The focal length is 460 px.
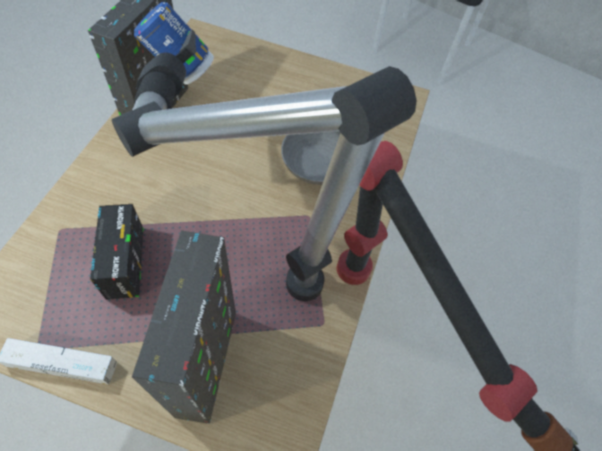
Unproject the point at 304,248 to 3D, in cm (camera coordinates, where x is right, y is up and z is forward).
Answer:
(0.6, -3.8, 77.5)

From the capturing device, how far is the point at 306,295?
2.951 ft

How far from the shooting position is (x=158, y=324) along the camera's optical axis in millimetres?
579

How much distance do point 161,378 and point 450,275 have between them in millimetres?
408

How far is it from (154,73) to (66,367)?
1.683 feet

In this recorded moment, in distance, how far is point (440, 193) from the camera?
6.465ft

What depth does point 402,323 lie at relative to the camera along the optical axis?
165.9 cm

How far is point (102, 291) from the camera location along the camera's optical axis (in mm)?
869

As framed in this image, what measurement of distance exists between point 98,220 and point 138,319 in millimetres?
200

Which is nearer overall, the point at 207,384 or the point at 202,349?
the point at 202,349

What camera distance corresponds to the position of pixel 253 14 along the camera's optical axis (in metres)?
2.514

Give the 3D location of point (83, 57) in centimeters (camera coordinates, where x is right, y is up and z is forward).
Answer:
(-104.2, 80.6, 225.6)

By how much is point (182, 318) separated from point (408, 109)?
36.7 cm

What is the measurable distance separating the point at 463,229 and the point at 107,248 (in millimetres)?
1447

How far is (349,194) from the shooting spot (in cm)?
58.9

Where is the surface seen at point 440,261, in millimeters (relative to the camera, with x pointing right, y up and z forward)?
(201, -52, 663)

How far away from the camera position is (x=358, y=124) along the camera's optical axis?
446 millimetres

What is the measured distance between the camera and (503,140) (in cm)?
215.4

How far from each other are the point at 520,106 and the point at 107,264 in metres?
2.141
